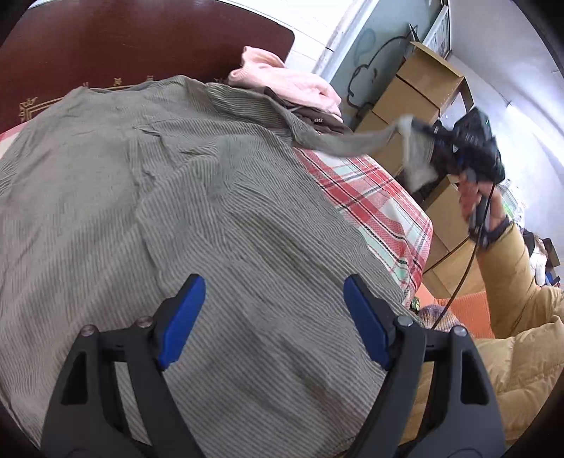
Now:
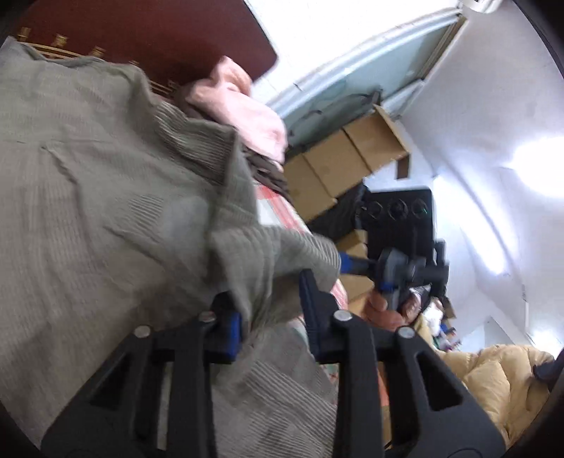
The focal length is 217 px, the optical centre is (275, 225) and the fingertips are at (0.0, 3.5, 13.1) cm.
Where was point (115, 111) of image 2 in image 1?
[178, 103]
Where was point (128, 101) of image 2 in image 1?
[185, 95]
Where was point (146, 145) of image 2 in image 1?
[207, 115]
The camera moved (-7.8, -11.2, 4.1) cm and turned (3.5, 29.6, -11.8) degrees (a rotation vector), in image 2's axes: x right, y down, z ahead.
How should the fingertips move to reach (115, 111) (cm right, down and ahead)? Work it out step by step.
Match in image 1: (178, 103)
Lens distortion: too large to triangulate
Depth by eye ≈ 14.4 cm
Right of the camera ≈ -15.6 cm
Down from the camera ≈ -11.0 cm
Offset = (right, down, depth) − fingertips = (-15.6, -11.0, 14.4) − (0.0, 3.5, 13.1) = (-15.6, -14.5, 1.3) cm
Would the fingertips close on that exact spot? no
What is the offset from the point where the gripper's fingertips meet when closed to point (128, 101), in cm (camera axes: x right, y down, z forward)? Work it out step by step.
Match in image 1: (185, 95)
Lens distortion: too large to triangulate
Depth by eye ≈ 15.2 cm
Right of the camera ≈ -14.7 cm
Down from the camera ≈ -12.4 cm
Offset = (right, down, depth) − fingertips = (-14.7, -12.4, 15.2) − (0.0, 3.5, 13.1) = (-14.7, -15.9, 2.1) cm
Would the fingertips close on that exact spot? no
